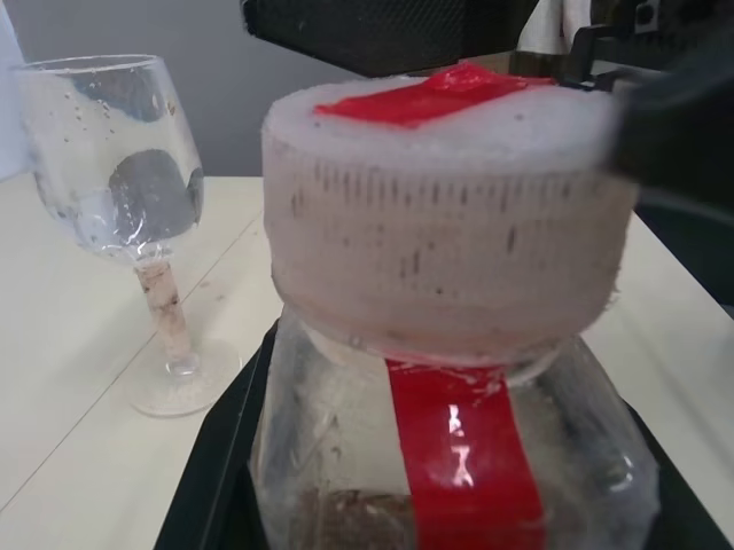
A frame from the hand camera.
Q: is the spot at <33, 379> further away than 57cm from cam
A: Nope.
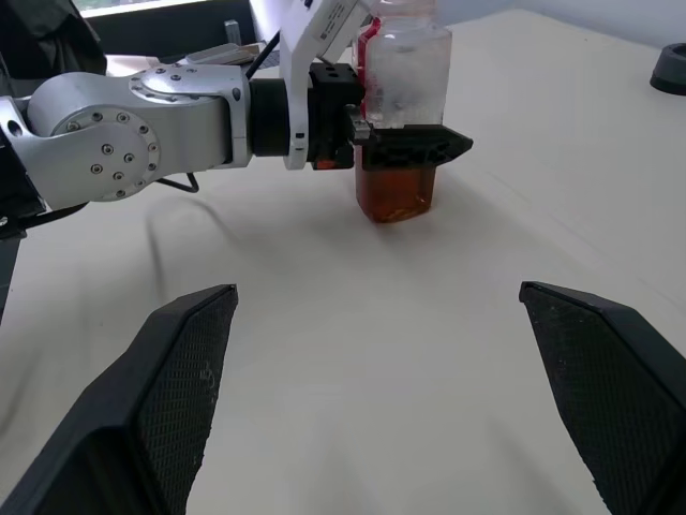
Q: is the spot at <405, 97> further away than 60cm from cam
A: Nope.
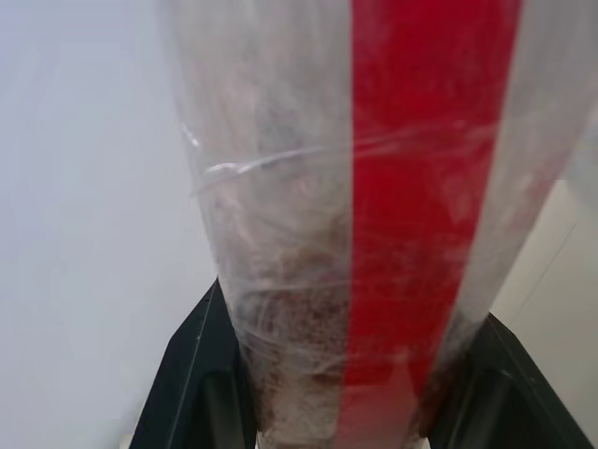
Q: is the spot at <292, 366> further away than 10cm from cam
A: Nope.
